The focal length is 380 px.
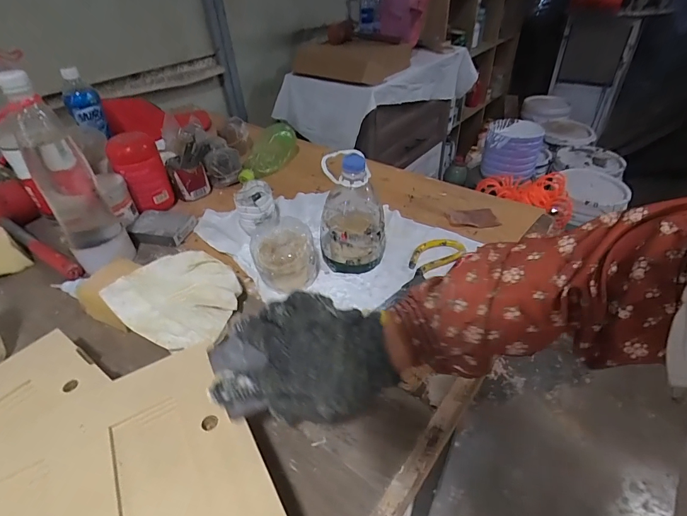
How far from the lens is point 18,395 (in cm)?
39.0

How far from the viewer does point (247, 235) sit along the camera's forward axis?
651 mm

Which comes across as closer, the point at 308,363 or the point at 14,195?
the point at 308,363

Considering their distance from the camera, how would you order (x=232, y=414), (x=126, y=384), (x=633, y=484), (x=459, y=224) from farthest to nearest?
(x=633, y=484)
(x=459, y=224)
(x=126, y=384)
(x=232, y=414)

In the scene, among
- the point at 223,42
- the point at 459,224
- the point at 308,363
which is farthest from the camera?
the point at 223,42

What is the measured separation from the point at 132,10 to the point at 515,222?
121.8 centimetres

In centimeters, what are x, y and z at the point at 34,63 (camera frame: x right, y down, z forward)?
(-93.6, -59.0, 114.5)

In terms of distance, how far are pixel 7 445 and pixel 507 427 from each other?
1.209 metres

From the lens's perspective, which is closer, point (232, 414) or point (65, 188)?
point (232, 414)

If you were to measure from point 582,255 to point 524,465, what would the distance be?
3.544ft

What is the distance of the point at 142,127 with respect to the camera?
943mm

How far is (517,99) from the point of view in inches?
86.85

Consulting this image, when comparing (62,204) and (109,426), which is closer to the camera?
(109,426)

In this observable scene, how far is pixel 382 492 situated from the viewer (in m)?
0.351

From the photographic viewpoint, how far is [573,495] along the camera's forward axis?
41.93 inches

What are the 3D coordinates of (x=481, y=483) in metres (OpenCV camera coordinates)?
(0.400, 0.651, 1.091)

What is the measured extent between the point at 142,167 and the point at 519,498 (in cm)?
126.3

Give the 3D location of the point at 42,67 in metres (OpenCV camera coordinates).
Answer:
(-0.923, -0.584, 1.157)

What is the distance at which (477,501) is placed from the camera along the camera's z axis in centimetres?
106.5

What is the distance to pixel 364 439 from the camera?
0.388 metres

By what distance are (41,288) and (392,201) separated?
0.593m

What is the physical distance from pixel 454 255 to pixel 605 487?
3.295 feet

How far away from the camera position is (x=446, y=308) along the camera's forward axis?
30.0 cm
